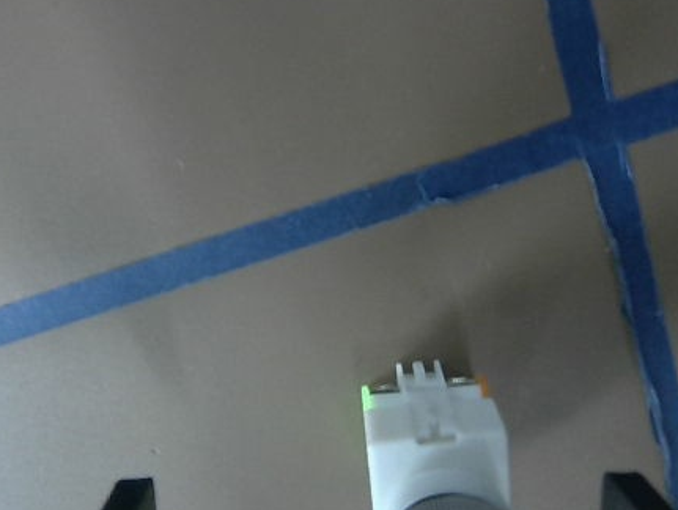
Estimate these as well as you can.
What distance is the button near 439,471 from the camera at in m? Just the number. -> 0.153
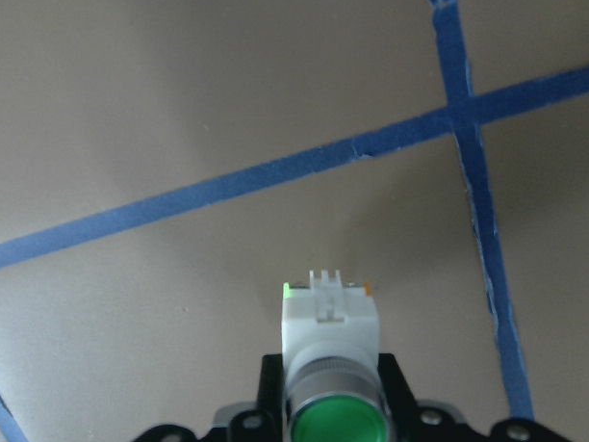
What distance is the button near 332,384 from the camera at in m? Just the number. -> 0.120
